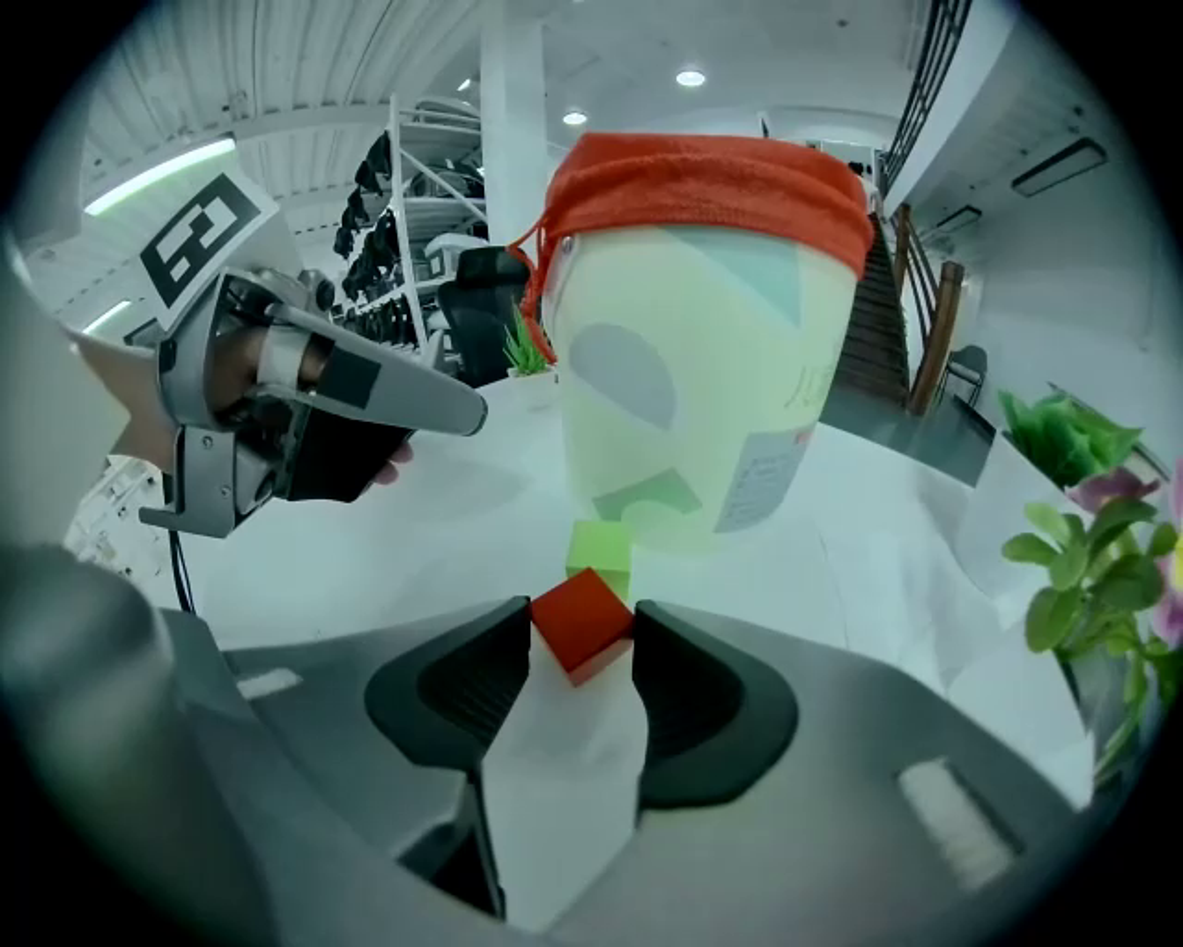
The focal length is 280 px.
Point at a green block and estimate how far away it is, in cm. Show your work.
Location: (601, 548)
Opposite edges: (568, 561), (629, 561)
Size in the image = 629 − 568 = 61 px
Physical size ≈ 2.8 cm
Depth = focal length × physical size ÷ size in the image = 280 × 2.8 ÷ 61 = 12.9 cm
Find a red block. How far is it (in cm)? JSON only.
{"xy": [581, 620], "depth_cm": 10.5}
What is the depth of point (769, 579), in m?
0.14
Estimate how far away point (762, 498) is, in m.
0.14
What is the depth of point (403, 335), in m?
1.21
